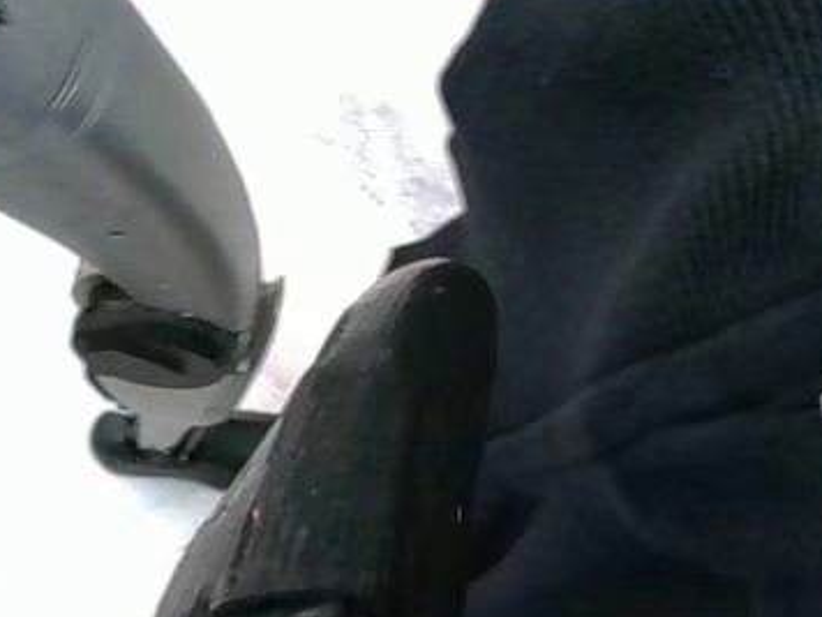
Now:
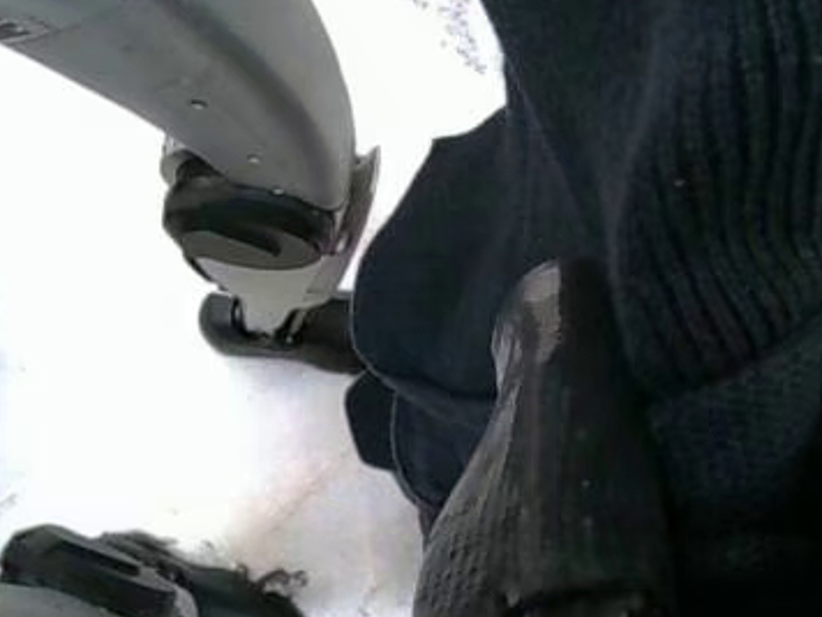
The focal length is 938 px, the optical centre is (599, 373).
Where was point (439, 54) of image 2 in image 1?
[345, 187]
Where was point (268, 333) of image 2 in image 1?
[163, 451]
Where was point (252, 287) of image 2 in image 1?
[152, 405]
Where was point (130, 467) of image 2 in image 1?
[6, 590]
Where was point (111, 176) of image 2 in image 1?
[7, 297]
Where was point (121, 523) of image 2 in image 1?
out of view
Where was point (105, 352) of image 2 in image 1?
out of view
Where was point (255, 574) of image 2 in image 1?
out of view
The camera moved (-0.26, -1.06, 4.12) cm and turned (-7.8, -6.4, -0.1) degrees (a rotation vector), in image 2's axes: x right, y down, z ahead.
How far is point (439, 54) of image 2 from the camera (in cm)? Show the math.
In image 1: (345, 187)
Lens distortion: small
With the camera's turn undone = (345, 187) rotated by (7.8, 6.4, 0.1) degrees = (448, 56)
Disparity in x = 448 - 439 = 9 px, too small to triangulate
Depth ≈ 81.9 cm
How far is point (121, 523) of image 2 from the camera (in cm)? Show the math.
In image 1: out of view, so can't triangulate
Depth ≈ 71.7 cm
